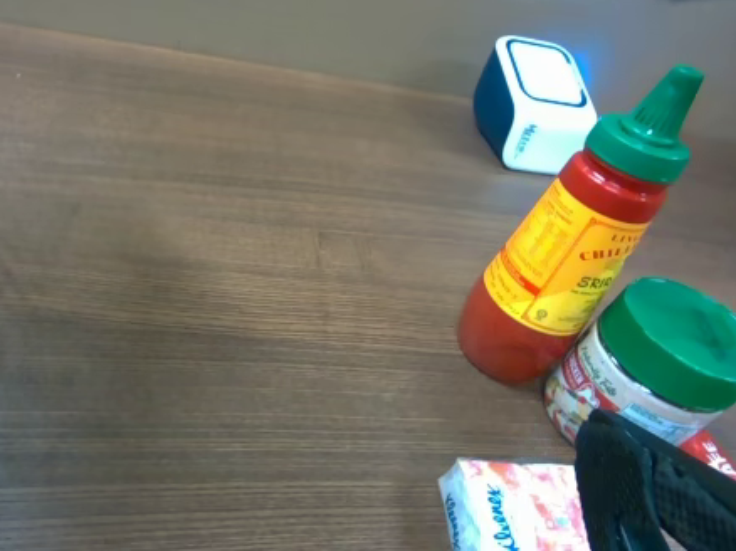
The breadth of the red sauce bottle is about 4.8 cm.
The green-lidded jar lies at roughly 23.9 cm from the camera.
Measured along its longest side, the red sauce bottle is about 18.0 cm.
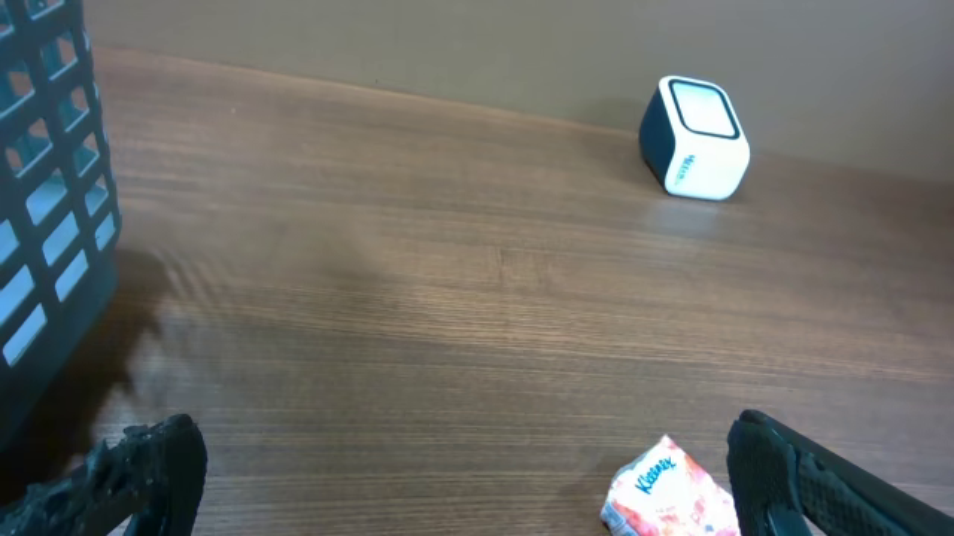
The breadth of the scanner is about 11.6 cm.
The scanner lies at roughly 49.2 cm from the camera.
